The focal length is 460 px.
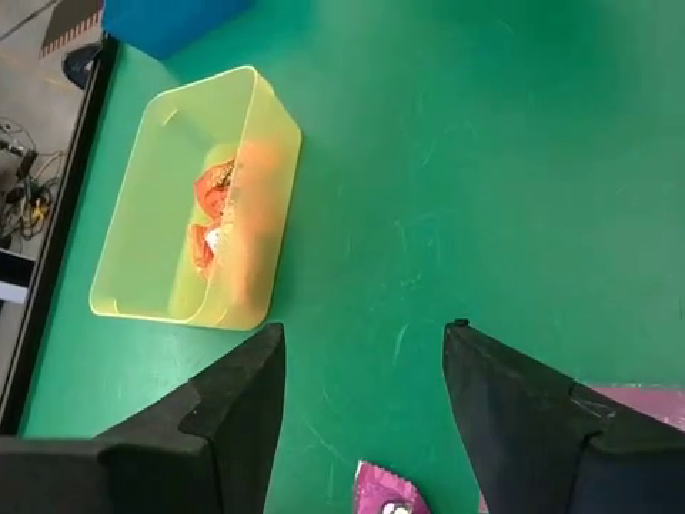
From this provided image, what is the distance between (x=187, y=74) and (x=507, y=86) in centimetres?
34.4

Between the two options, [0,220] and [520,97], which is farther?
[0,220]

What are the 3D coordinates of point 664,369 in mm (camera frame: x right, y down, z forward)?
(139, 49, 204)

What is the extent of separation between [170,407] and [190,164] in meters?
0.370

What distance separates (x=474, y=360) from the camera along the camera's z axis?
88 mm

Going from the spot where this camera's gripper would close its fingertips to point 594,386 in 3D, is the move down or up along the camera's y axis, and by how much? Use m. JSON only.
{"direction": "down", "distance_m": 0.039}

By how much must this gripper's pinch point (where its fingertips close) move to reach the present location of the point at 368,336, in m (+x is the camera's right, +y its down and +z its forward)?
(0.010, 0.028, 0.171)

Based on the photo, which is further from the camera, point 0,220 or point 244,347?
point 0,220

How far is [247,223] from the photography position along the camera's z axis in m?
0.301

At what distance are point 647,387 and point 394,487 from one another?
127 mm

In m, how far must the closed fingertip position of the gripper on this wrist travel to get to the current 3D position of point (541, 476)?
0.049

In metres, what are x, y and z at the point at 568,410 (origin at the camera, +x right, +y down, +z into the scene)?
(0.032, 0.022, 0.066)

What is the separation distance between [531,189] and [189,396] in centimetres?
23.6

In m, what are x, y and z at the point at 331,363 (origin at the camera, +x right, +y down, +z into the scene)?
(-0.007, 0.066, 0.288)

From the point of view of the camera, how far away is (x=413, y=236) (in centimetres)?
28.7

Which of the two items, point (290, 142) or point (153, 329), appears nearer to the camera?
point (290, 142)

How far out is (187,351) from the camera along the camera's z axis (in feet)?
1.168

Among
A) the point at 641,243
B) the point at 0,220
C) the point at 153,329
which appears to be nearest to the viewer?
the point at 641,243

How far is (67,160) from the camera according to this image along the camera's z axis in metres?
0.540

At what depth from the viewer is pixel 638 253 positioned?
0.223 meters

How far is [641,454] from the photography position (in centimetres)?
5.0

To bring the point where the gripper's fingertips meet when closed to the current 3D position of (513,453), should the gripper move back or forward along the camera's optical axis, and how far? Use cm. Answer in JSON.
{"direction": "back", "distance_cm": 3.4}

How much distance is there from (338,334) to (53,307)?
14.21 inches

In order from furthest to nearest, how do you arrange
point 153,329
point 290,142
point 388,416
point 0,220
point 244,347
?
point 0,220, point 153,329, point 290,142, point 388,416, point 244,347

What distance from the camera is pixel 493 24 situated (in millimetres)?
306

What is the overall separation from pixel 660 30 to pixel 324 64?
226 mm

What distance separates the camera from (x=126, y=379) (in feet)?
1.260
